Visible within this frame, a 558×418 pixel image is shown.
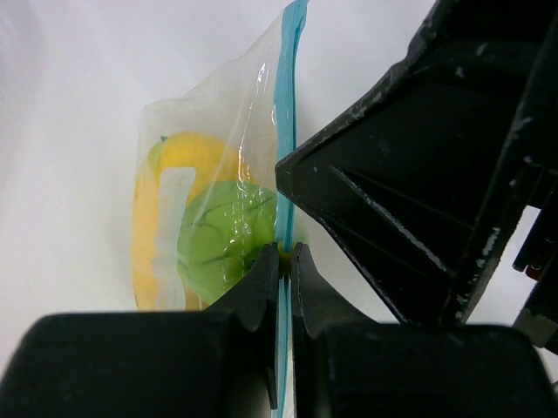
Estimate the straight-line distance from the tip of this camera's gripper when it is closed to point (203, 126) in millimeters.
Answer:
180

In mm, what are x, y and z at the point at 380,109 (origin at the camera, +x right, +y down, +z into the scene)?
(23, -24, 80)

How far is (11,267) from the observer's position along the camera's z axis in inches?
11.30

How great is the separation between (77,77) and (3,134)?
0.081 m

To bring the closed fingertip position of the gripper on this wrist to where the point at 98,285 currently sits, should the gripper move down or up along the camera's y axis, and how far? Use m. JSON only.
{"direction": "down", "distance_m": 0.045}

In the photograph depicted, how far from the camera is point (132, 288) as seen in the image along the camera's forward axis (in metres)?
0.282

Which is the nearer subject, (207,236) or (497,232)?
(497,232)

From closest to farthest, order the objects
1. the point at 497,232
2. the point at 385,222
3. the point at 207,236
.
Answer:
the point at 497,232
the point at 385,222
the point at 207,236

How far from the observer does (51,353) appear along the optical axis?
0.105ft

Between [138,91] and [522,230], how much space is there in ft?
1.150

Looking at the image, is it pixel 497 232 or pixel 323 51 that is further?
pixel 323 51

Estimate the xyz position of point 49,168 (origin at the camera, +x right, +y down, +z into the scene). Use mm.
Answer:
(-204, -36, 293)

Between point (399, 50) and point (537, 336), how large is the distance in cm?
28.5

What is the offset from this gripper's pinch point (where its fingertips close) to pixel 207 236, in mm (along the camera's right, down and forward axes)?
(-34, -7, 0)

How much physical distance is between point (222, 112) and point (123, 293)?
0.567ft

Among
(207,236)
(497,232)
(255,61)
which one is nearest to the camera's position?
(497,232)

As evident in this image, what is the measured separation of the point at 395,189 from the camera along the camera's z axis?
89 millimetres

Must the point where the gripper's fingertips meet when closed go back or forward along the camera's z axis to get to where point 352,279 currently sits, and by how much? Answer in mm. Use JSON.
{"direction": "forward", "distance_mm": 133}

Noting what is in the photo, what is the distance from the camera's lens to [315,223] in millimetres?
286

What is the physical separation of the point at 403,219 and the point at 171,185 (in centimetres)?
13.4

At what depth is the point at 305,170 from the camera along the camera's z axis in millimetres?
112

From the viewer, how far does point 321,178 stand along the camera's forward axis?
10.8 centimetres

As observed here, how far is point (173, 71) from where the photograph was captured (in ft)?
0.979

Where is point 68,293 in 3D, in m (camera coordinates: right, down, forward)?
(-0.182, 0.071, 0.285)

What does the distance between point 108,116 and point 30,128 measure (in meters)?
0.070

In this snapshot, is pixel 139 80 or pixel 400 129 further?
pixel 139 80

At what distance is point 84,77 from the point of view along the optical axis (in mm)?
299
